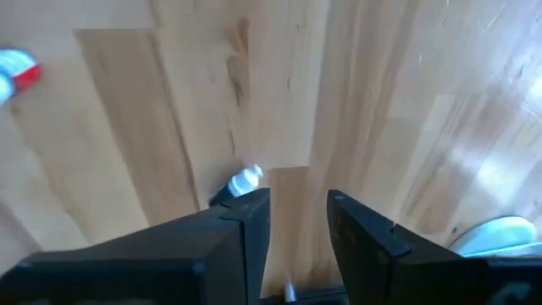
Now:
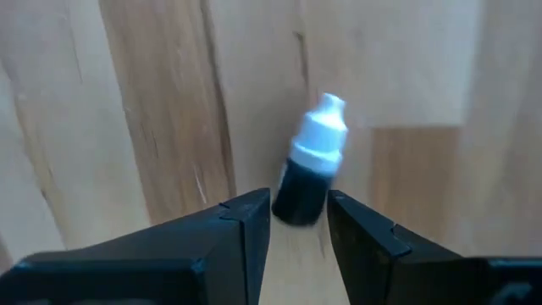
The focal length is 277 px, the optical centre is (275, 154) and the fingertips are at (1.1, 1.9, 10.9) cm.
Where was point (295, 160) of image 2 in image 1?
[234, 194]
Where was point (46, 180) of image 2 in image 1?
[70, 205]
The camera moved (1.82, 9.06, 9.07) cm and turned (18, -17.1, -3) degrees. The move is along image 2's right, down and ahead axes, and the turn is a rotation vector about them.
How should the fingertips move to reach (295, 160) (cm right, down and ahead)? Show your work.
Same point in image 1: (234, 194)
Lens distortion: small
Without the rotation = (234, 194) rotated by (-18, 17.1, 3) degrees = (313, 291)
Parallax in y = 291 - 160 = 131 px
Pixels from centre = 291 - 154 = 137 px
Depth = (focal length * move down - pixels from centre * move ahead) / parallax = (277 * 9.06 - 137 * 9.07) / 131 = (2509.62 - 1242.59) / 131 = 1267.03 / 131 = 9.7 cm
Right of the camera = (x - centre x) * depth / focal length = (295 - 275) * 9.7 / 277 = 0.7 cm
Down from the camera = (y - centre y) * depth / focal length = (160 - 154) * 9.7 / 277 = 0.2 cm
From the fingertips = (right, down, depth) - fingertips = (0.7, 0.2, 9.7) - (1.1, 1.9, 10.9) = (-0.4, -1.7, -1.2) cm
If I closed now, would that point be between the fingertips? no
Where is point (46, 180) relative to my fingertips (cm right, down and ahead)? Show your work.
Same point in image 1: (70, 205)
Lens distortion: small
Without the rotation = (70, 205) rotated by (-18, 17.1, 3) degrees = (160, 279)
Parallax in x = 160 - 46 = 114 px
Pixels from centre = 160 - 275 = -115 px
Depth = (focal length * move right - pixels from centre * move ahead) / parallax = (277 * 1.82 - (-115) * 9.07) / 114 = (504.14 - (-1043.05)) / 114 = 1547.19 / 114 = 13.6 cm
Right of the camera: about -11.5 cm
Down from the camera: about 1.3 cm
From the fingertips = (right, down, depth) - fingertips = (-11.5, 1.3, 13.6) - (1.1, 1.9, 10.9) = (-12.6, -0.6, 2.7) cm
If I closed now, would that point be between the fingertips? no
